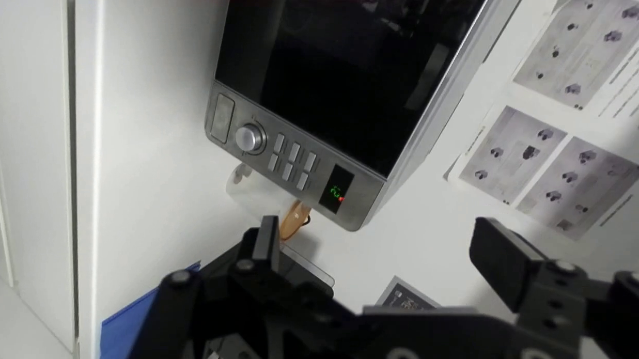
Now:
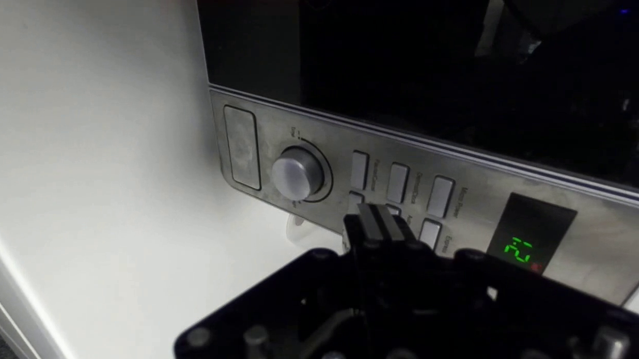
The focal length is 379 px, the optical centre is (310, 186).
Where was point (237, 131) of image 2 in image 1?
[222, 108]
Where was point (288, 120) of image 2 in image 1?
[251, 109]
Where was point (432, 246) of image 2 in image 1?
[303, 185]
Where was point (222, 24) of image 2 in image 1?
[232, 54]
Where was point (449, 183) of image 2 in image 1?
[314, 155]
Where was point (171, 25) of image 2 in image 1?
[205, 45]
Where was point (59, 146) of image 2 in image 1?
[139, 89]
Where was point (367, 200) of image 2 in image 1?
[279, 158]
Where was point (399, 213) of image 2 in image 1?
[292, 166]
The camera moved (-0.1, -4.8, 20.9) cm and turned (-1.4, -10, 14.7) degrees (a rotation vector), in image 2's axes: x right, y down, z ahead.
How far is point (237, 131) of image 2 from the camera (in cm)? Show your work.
Match in image 1: (222, 108)
Lens distortion: small
With the camera's turn undone = (222, 108) rotated by (1.4, 10, -14.7) degrees = (271, 117)
Parallax in x = 271 - 237 = 34 px
Pixels from centre = 271 - 310 = -39 px
Depth = (focal length * move right - pixels from centre * move ahead) / parallax = (379 * (-0.1) - (-39) * 20.9) / 34 = (-37.9 - (-815.1)) / 34 = 777.2 / 34 = 22.9 cm
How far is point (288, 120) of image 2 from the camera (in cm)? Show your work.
Match in image 1: (251, 109)
Lens distortion: small
With the camera's turn undone = (251, 109) rotated by (1.4, 10, -14.7) degrees = (298, 110)
Parallax in x = 298 - 288 = 10 px
Pixels from centre = 298 - 310 = -12 px
Depth = (focal length * move right - pixels from centre * move ahead) / parallax = (379 * (-0.1) - (-12) * 20.9) / 10 = (-37.9 - (-250.8)) / 10 = 212.9 / 10 = 21.3 cm
